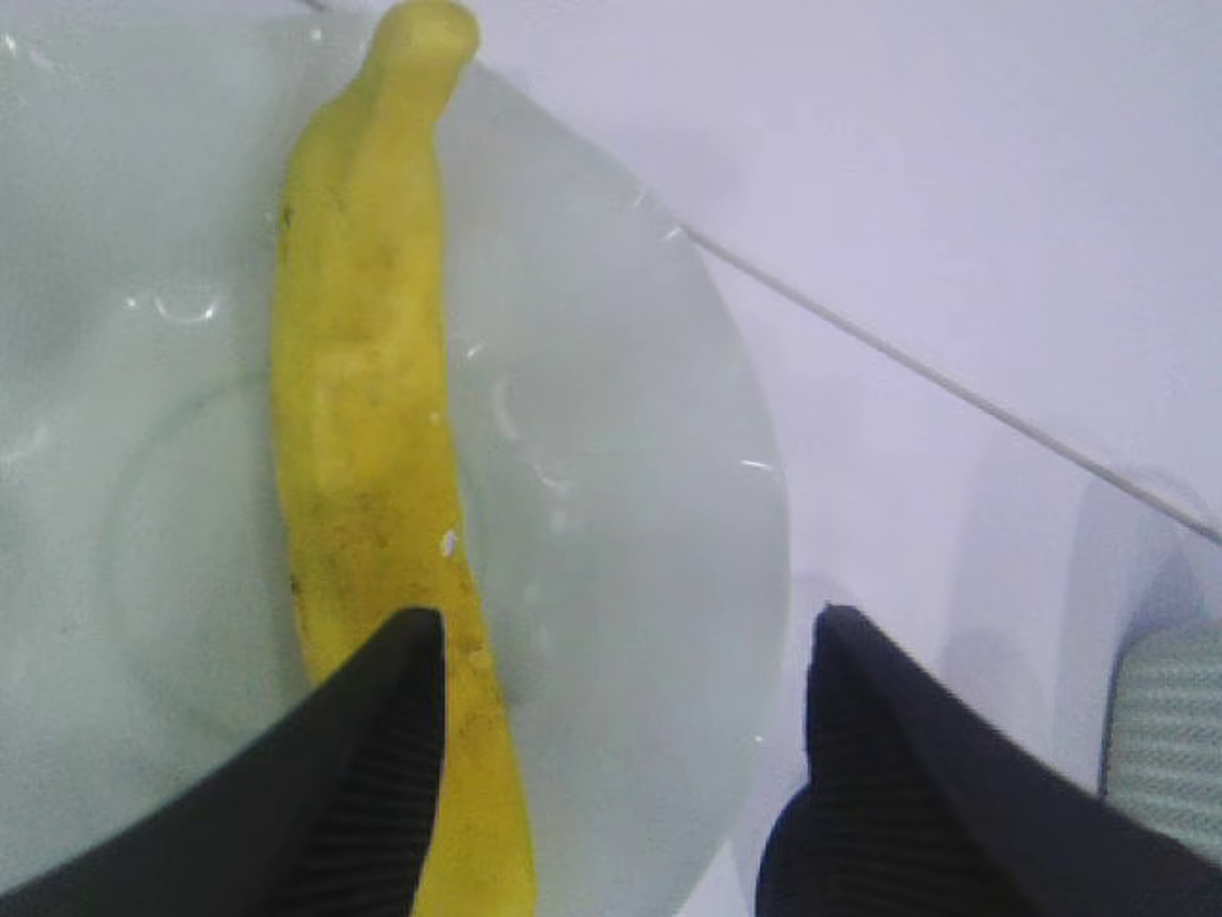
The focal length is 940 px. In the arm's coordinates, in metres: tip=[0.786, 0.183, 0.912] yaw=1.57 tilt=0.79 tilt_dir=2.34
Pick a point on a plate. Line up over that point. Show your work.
Plate: pixel (625, 488)
Where the gripper would land: (347, 627)
Error right in the image ≈ 0.080 m
Error up in the image ≈ 0.035 m
Image right, in the arm's axes = (cos(yaw), sin(yaw)) = (cos(1.57), sin(1.57)) = (0.001, 1.000)
Image up, in the arm's axes = (-sin(yaw), cos(yaw)) = (-1.000, 0.001)
Move = error right × image right + error up × image up = 0.080 × (0.001, 1.000) + 0.035 × (-1.000, 0.001) = (-0.035, 0.080) m
Target = tip + move = (0.786, 0.183) + (-0.035, 0.080) = (0.751, 0.263) m
Length of the move = √((-0.035)² + 0.080²) = 0.087 m
Lined up before the move (within 0.02 m)? 0.087 ≥ 0.02, so no
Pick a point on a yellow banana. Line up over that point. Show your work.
Yellow banana: pixel (367, 478)
Where the gripper would land: (347, 627)
Error right in the image ≈ 0.003 m
Error up in the image ≈ 0.032 m
Image right, in the arm's axes = (cos(yaw), sin(yaw)) = (cos(1.57), sin(1.57)) = (0.001, 1.000)
Image up, in the arm's axes = (-sin(yaw), cos(yaw)) = (-1.000, 0.001)
Move = error right × image right + error up × image up = 0.003 × (0.001, 1.000) + 0.032 × (-1.000, 0.001) = (-0.032, 0.003) m
Target = tip + move = (0.786, 0.183) + (-0.032, 0.003) = (0.754, 0.186) m
Length of the move = √((-0.032)² + 0.003²) = 0.032 m
Lined up before the move (within 0.02 m)? 0.032 ≥ 0.02, so no
